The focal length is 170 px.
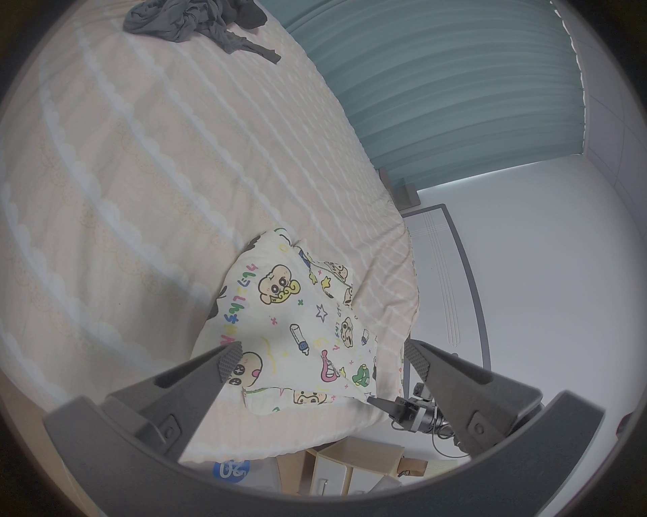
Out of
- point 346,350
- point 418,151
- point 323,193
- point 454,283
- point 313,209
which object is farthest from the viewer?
point 418,151

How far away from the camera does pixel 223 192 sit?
0.188 meters

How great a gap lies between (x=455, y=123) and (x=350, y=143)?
106.4 cm

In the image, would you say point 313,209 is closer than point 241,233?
No

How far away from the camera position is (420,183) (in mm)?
1533

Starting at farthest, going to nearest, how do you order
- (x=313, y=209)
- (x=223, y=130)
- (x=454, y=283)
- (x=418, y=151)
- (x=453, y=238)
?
1. (x=418, y=151)
2. (x=453, y=238)
3. (x=454, y=283)
4. (x=313, y=209)
5. (x=223, y=130)

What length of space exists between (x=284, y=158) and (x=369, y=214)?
19.34 inches

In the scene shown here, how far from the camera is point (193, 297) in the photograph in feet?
0.461

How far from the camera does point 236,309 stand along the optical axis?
0.142m

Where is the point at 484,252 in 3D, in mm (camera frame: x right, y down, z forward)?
(1072, -43, 900)

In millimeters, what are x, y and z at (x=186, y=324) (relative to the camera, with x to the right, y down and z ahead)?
(-125, 60, 128)

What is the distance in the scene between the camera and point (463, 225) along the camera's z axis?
1.101m

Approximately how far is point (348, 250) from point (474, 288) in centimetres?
93.4

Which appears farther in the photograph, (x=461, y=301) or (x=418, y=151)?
(x=418, y=151)

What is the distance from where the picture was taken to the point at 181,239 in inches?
5.54

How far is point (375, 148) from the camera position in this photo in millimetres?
1327

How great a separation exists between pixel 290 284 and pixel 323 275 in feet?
0.302

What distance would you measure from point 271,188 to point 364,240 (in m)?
0.388

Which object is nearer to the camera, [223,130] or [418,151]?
[223,130]

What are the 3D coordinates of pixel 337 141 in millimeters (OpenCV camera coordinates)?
(58, -471, 617)

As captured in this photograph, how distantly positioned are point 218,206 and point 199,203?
0.022m

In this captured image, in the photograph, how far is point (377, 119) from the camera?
1107mm

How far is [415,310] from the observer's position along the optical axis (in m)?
0.735
